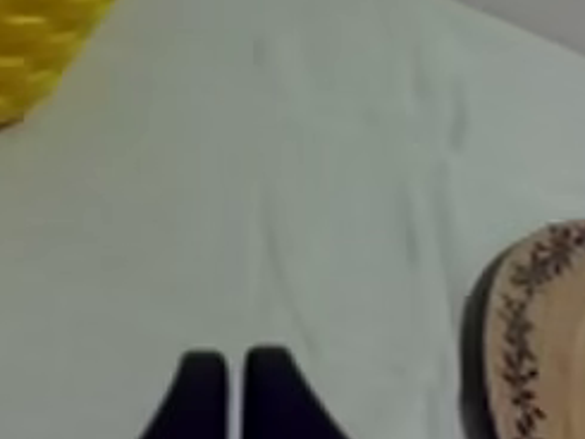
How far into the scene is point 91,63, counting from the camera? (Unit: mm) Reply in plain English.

In this image, the depth of point 91,63 is roughly 453 mm.

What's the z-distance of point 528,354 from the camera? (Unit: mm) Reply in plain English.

Point 528,354 appears at a camera distance of 398 mm.

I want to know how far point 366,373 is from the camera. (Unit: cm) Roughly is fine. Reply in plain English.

The estimated depth of point 366,373 from the camera is 37 cm.

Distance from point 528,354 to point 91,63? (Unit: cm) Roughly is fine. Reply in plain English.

The distance from point 91,63 to point 528,354 is 25 cm.

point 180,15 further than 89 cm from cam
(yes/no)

No

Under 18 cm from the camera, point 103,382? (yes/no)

No

